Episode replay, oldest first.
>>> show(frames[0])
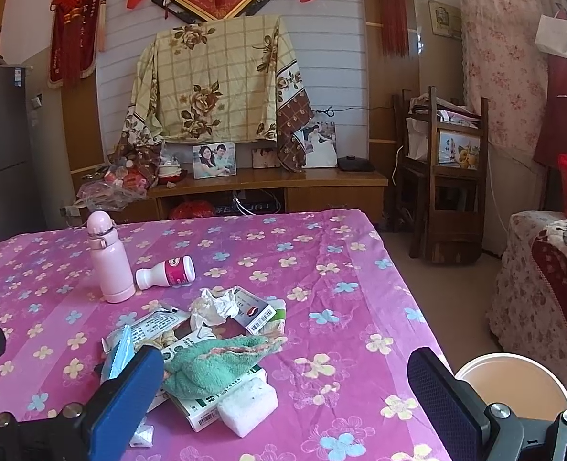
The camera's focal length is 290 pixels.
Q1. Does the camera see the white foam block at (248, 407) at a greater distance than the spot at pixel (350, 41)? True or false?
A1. false

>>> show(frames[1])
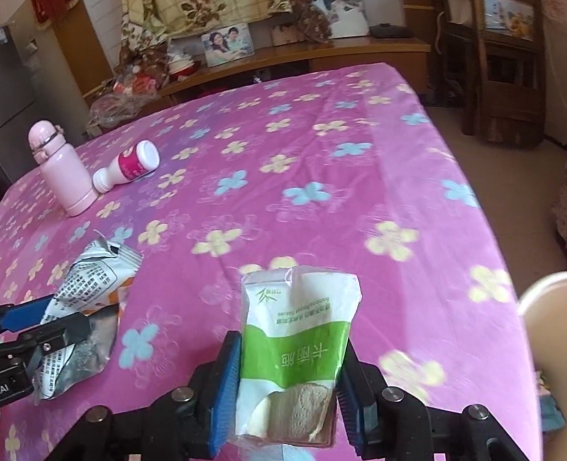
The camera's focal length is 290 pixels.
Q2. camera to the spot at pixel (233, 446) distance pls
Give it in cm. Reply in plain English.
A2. 12.8 cm, roughly.

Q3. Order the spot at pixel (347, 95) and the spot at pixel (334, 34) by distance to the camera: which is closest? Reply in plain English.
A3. The spot at pixel (347, 95) is closer.

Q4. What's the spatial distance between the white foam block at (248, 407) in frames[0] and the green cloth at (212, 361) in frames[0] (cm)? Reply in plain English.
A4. ~5.6 cm

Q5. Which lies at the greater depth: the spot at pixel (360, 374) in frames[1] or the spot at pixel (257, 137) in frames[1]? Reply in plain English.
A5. The spot at pixel (257, 137) in frames[1], I'd say.

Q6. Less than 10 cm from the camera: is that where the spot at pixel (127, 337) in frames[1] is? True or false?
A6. false

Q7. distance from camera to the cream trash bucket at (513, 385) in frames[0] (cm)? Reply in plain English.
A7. Looks like 36.9 cm.

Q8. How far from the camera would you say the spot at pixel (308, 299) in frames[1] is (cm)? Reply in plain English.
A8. Looks like 11.2 cm.

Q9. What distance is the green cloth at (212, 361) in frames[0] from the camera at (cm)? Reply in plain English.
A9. About 25.4 cm from the camera.

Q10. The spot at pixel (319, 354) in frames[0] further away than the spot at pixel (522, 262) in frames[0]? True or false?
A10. false

